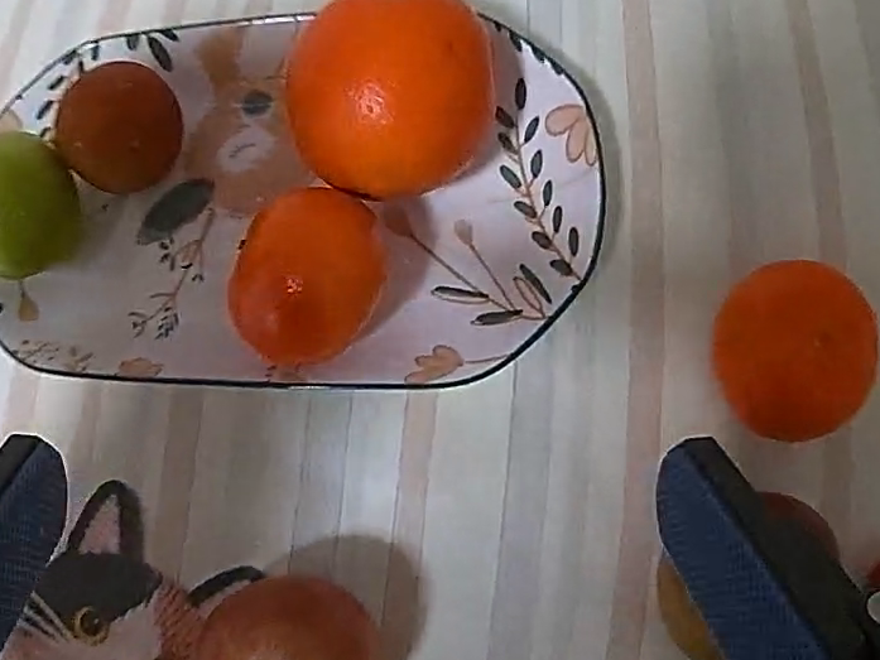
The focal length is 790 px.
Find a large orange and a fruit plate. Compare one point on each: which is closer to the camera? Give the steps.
Large orange: pixel (388, 75), depth ≈ 24.8 cm
Fruit plate: pixel (493, 251), depth ≈ 29.4 cm
Compare the depths: 24.8 < 29.4
Closer: large orange
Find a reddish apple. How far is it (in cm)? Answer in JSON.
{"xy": [289, 650], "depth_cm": 20.8}
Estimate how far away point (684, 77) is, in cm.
31.2
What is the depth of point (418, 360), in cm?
27.3
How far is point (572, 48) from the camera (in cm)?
32.7
